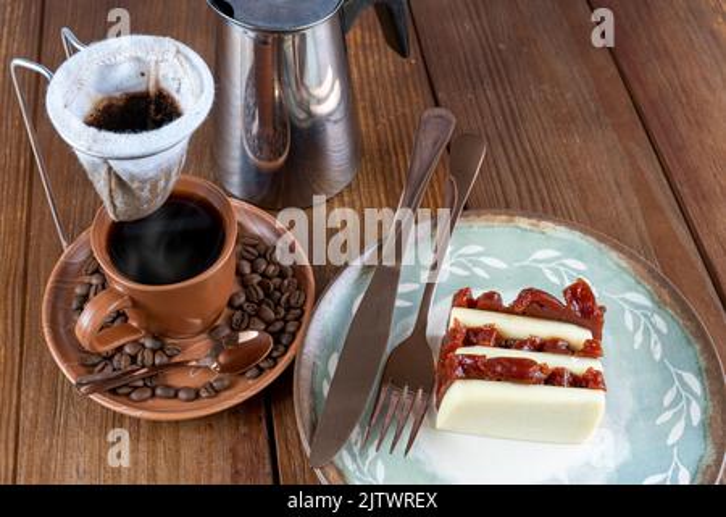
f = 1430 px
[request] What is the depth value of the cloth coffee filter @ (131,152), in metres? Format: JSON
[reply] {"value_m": 0.646}
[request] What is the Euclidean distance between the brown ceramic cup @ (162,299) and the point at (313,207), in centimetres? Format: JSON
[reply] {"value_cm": 13.2}
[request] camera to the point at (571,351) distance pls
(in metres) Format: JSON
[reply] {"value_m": 0.702}
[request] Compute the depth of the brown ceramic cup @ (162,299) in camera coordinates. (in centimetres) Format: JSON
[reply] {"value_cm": 68.4}
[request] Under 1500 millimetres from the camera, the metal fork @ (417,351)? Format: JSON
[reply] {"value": true}
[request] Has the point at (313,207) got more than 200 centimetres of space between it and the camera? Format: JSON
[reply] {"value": false}
